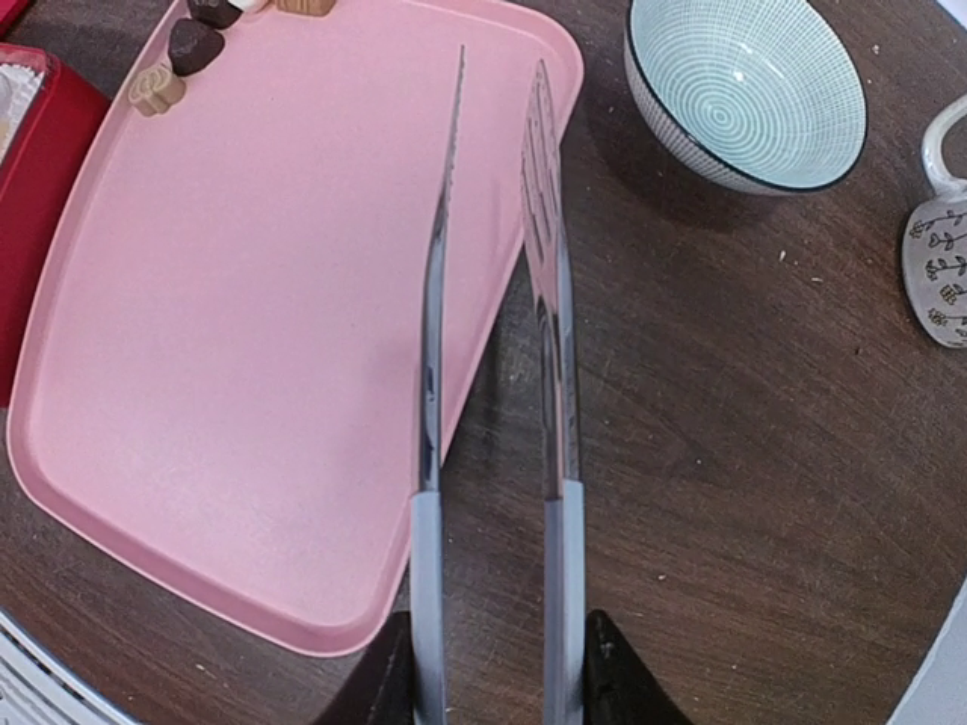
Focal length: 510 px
Operator: Determine which is closer to the fingertips between the mug and the pink tray at 213,408.
Robot: Looks like the pink tray.
Operator: How far must the jaws travel forward to reach the level of the dark round chocolate at 197,44? Round it.
Robot: Roughly 0.17 meters.
Operator: I need to center on the dark round chocolate at 197,44. Shift left or right?
Robot: Hmm, left.
Operator: What's the range from the camera to the patterned bowl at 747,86? Round it.
Robot: About 0.20 meters.
Operator: How far is the patterned bowl displaced vertically from the end effector's aim, in the end effector frame? Round it.
Robot: Target offset 0.13 meters up.
Operator: Is the patterned bowl left or right of the robot hand?
Robot: Right, that's it.
